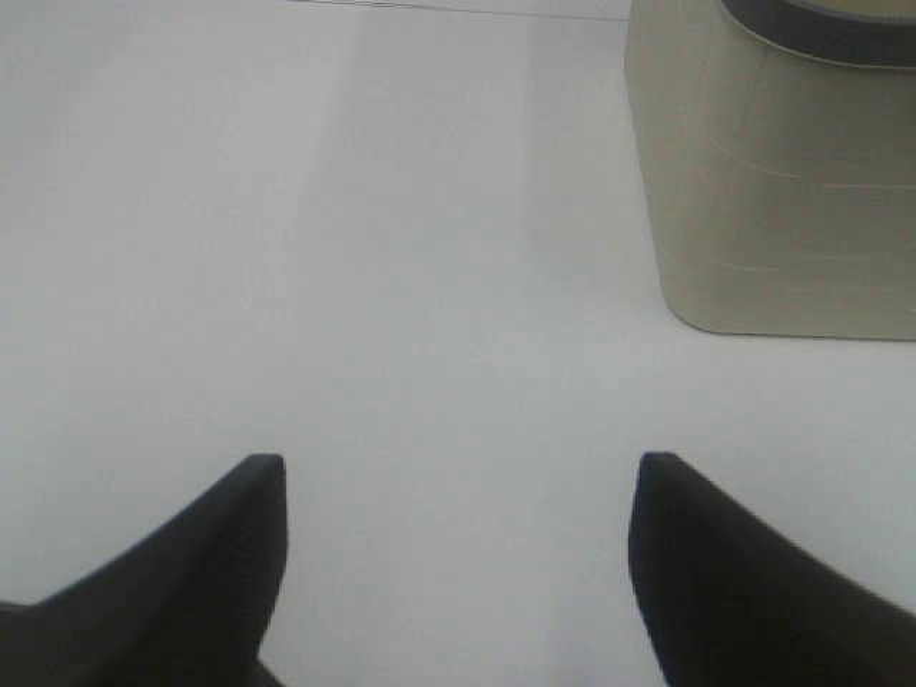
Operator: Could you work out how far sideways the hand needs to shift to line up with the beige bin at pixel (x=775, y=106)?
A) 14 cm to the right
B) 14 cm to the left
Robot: A
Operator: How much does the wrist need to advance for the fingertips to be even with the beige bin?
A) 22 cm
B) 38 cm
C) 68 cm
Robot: A
